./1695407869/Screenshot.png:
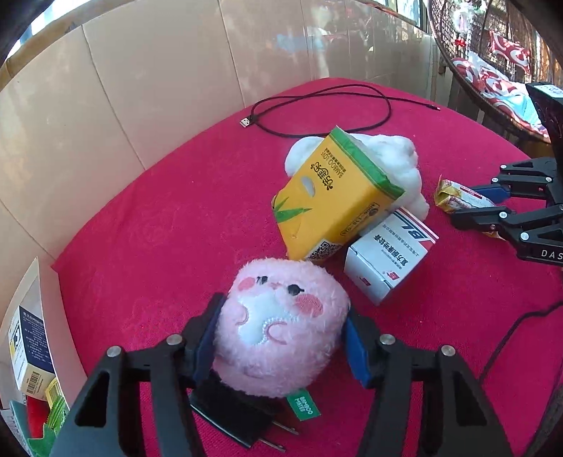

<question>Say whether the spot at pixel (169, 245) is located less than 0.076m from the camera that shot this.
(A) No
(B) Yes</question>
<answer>(A) No</answer>
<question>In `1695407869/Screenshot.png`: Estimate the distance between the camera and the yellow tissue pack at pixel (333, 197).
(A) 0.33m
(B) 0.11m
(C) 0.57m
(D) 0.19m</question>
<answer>(B) 0.11m</answer>
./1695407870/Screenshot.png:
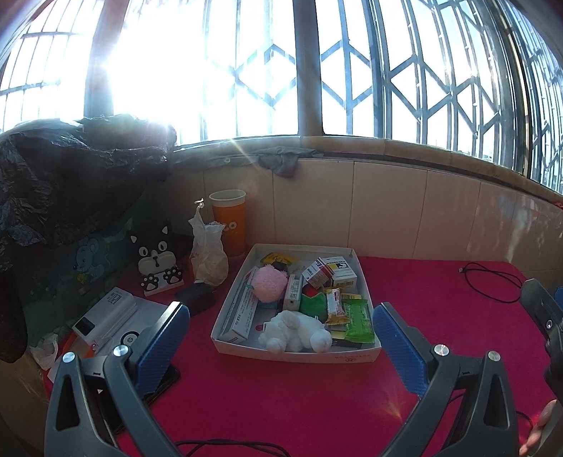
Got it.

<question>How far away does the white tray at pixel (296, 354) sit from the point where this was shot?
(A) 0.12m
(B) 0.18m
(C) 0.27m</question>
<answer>(C) 0.27m</answer>
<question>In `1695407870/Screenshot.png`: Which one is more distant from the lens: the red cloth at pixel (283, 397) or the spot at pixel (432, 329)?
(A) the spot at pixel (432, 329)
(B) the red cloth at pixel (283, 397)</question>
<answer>(A) the spot at pixel (432, 329)</answer>
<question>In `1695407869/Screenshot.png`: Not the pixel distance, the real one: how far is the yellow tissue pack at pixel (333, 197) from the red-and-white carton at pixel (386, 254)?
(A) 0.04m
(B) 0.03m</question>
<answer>(A) 0.04m</answer>
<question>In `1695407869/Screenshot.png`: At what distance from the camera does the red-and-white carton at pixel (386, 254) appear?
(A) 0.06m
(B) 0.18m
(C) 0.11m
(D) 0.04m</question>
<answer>(C) 0.11m</answer>
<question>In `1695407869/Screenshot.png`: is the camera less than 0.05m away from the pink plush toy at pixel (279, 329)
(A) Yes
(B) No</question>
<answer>(B) No</answer>
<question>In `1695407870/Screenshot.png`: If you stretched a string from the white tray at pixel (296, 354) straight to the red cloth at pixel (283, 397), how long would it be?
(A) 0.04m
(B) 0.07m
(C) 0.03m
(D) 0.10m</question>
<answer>(B) 0.07m</answer>
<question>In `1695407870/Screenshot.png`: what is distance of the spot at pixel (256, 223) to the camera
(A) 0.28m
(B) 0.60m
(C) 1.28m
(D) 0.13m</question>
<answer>(B) 0.60m</answer>
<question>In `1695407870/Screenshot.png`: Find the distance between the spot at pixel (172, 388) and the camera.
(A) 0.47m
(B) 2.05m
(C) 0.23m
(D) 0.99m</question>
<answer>(C) 0.23m</answer>
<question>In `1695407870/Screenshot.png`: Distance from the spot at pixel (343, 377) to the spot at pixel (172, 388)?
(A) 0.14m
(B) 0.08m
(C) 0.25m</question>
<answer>(C) 0.25m</answer>
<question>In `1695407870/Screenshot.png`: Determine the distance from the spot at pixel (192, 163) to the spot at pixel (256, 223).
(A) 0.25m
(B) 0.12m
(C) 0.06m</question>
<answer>(A) 0.25m</answer>
